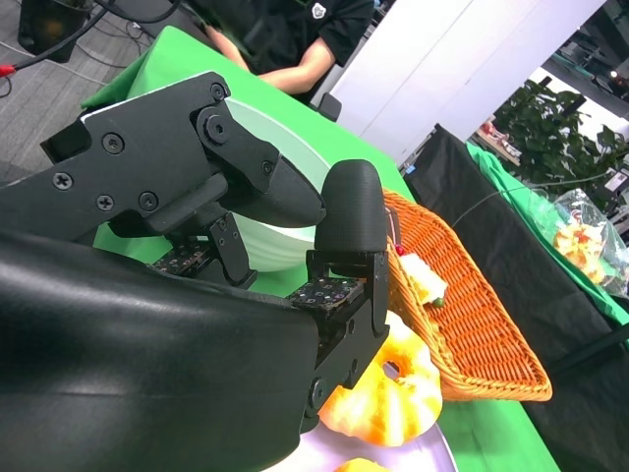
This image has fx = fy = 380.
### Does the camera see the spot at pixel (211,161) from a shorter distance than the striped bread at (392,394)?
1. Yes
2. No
1

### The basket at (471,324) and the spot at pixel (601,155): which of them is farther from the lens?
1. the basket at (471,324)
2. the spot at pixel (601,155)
2

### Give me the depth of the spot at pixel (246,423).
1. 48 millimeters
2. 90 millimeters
2

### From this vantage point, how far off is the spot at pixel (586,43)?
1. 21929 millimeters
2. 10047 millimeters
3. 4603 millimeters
3

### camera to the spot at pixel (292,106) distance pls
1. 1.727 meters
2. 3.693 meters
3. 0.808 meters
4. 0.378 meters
3

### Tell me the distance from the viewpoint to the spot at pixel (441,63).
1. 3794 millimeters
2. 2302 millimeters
2

